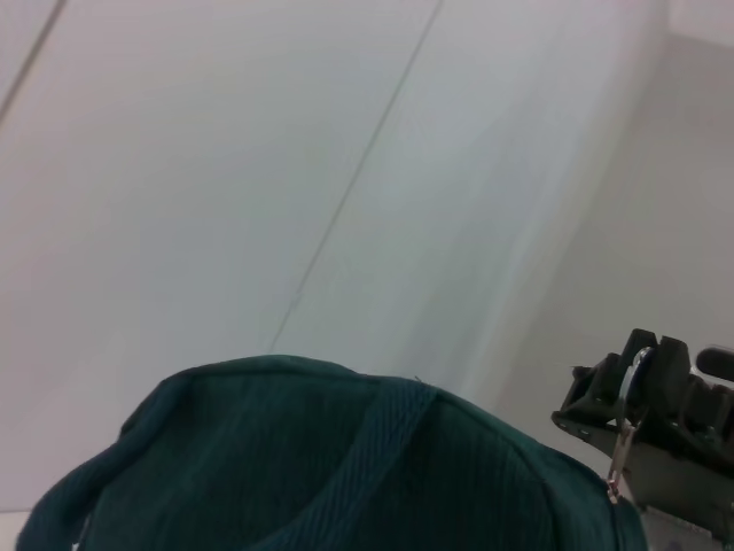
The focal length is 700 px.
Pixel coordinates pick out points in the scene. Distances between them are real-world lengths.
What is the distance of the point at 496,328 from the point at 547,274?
250mm

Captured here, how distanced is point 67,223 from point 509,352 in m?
1.218

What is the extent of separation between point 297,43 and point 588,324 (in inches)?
48.79

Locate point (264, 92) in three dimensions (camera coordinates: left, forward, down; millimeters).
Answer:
(74, 542, -144)

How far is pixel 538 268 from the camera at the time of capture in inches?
56.56

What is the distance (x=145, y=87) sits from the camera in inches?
17.72

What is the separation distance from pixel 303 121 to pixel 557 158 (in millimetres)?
762

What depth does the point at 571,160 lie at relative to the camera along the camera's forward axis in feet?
4.332

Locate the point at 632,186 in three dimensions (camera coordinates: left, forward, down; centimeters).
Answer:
(-63.5, 164.2, -21.5)

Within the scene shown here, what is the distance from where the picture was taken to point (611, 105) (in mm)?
1388

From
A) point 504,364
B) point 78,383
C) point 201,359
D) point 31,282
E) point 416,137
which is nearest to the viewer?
point 31,282

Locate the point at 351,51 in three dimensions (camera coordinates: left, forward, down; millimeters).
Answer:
(8, 612, -199)

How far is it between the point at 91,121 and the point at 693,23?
1.606m

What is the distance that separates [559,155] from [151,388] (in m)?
0.900

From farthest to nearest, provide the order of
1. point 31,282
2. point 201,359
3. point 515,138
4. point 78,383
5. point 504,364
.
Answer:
point 504,364
point 515,138
point 201,359
point 78,383
point 31,282

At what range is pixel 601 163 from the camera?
1.515m

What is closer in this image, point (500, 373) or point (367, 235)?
point (367, 235)

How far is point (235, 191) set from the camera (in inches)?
22.07

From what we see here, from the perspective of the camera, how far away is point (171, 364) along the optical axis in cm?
58.4

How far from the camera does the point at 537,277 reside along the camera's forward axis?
146.0 cm

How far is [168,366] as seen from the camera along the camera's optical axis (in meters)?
0.583

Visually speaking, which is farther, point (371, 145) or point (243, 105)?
point (371, 145)

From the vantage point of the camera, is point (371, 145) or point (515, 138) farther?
point (515, 138)
